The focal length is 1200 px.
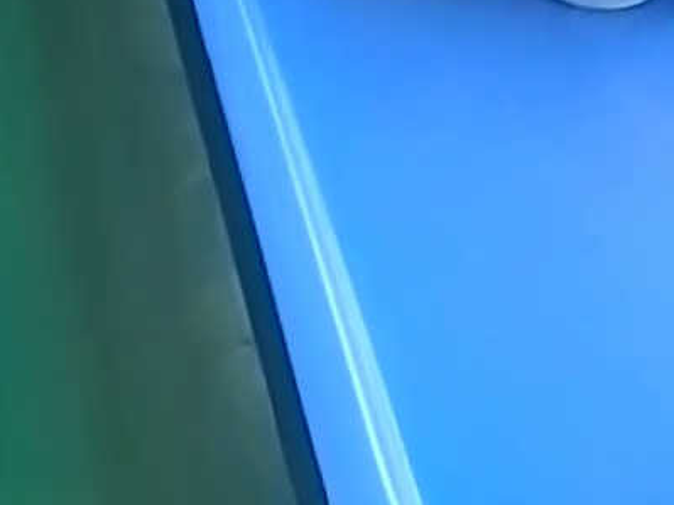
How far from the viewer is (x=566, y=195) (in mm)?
468

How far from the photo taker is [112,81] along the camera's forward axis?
0.381 metres

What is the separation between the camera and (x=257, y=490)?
0.305 meters

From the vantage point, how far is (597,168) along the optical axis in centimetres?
45.0

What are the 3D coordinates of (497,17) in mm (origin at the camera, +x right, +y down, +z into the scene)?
(62, -91, 458)

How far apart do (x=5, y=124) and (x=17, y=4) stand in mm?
49

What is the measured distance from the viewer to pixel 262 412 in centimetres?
31.7

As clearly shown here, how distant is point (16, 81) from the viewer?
0.385 m

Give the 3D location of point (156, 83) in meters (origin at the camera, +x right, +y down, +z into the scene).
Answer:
(-0.056, -0.053, 0.381)

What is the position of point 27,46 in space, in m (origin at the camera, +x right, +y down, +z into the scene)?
(-0.098, -0.066, 0.392)

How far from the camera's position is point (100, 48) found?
38.9 centimetres

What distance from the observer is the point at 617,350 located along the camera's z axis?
48.3cm

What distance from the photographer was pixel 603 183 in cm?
45.2
